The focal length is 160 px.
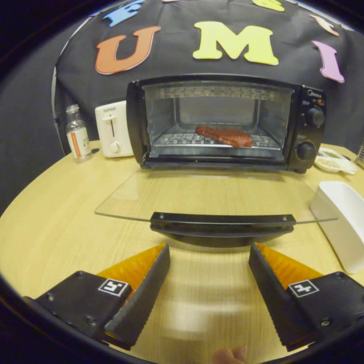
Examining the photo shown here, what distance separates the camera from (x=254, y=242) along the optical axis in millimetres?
132

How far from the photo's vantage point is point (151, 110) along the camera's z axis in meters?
0.273

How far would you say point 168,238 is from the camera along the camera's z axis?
0.173 metres

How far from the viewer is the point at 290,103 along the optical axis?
19.6cm

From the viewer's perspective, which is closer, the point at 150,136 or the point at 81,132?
the point at 150,136

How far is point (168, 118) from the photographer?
0.375 metres

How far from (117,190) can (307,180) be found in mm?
360

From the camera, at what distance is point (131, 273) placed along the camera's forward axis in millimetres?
92

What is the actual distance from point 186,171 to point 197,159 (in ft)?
0.146

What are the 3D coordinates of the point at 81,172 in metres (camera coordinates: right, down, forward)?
(-0.263, -0.029, 0.358)

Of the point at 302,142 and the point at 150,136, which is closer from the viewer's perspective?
the point at 302,142

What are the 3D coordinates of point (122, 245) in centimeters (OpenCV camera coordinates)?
(-7.1, 8.1, 16.4)

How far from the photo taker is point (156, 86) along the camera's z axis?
0.748 ft

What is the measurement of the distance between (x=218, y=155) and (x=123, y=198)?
0.179m

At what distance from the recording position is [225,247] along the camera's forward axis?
0.141 meters

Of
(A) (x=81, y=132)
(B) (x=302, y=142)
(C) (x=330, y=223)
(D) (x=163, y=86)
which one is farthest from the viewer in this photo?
(A) (x=81, y=132)

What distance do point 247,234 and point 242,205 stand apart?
0.095 m

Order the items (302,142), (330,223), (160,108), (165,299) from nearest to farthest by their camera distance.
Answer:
(165,299) → (330,223) → (302,142) → (160,108)

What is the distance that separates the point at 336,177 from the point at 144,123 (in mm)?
430

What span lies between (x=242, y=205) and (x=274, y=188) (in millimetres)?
81

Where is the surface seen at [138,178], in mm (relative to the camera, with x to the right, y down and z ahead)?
(-84, -7, 303)

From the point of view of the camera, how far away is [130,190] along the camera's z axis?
26.8 cm

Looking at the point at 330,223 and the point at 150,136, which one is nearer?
the point at 330,223
